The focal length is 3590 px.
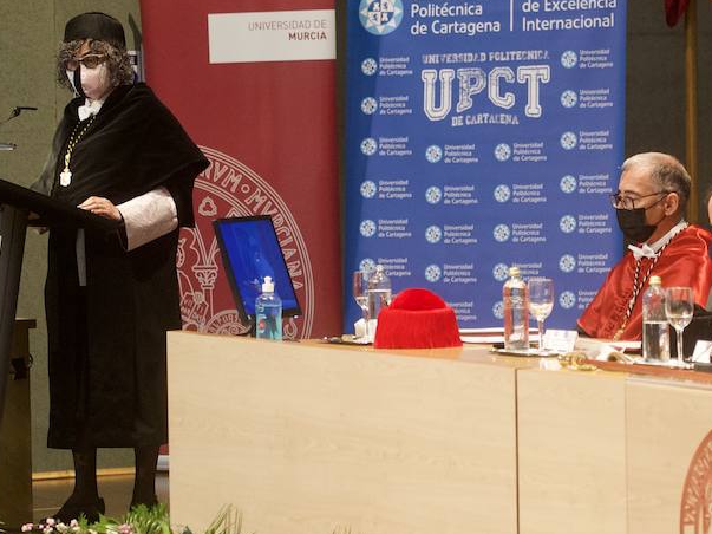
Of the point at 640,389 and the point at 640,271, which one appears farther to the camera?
the point at 640,271

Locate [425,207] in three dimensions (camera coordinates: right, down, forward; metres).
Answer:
(0.26, -0.22, 13.16)

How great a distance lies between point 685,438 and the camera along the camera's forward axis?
6.26 metres

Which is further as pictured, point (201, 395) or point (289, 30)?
point (289, 30)

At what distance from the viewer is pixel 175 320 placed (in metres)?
10.6

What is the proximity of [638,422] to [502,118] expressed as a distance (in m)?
6.58

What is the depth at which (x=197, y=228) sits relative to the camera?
13.4 metres

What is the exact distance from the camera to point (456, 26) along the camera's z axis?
13016 millimetres

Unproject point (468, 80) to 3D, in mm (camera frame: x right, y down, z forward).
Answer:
(407, -675, 13025)

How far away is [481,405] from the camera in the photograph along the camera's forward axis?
7.17m

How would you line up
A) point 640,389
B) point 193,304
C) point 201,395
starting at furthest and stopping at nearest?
point 193,304
point 201,395
point 640,389

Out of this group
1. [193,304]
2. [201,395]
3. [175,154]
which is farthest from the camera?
[193,304]

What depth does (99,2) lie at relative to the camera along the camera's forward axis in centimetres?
1474

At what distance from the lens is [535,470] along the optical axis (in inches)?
273

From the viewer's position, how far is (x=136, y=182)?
10.3 m

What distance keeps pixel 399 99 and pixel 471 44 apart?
0.37 m

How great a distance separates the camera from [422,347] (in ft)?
26.0

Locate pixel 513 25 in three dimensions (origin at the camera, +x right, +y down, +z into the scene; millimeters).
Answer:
(564, -868, 12898)

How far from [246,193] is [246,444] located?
15.9 ft

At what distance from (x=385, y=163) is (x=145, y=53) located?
981 millimetres

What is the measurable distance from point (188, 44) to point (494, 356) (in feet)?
19.1

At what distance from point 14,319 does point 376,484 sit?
8.44ft

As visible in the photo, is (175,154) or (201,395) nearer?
(201,395)
